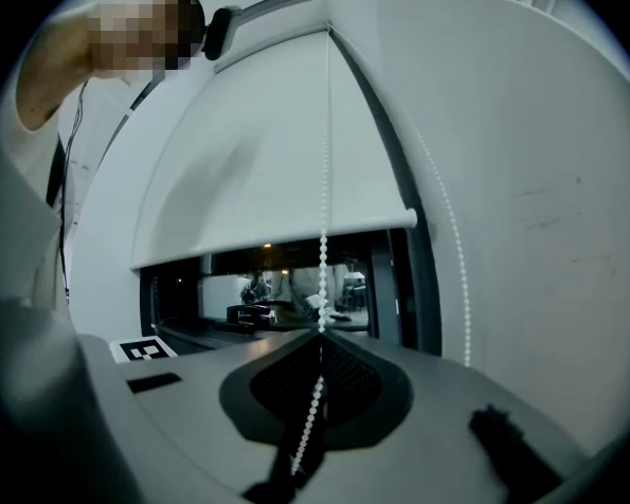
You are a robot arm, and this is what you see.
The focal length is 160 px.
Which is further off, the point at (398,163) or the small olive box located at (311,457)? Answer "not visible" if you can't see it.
not visible
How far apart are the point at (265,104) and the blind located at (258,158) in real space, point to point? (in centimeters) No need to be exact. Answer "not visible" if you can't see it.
About 21cm.
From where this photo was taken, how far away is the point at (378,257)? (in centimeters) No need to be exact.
About 24cm.
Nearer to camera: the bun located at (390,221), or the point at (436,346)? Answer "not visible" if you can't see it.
not visible
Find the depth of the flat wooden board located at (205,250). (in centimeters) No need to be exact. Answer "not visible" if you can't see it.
not visible
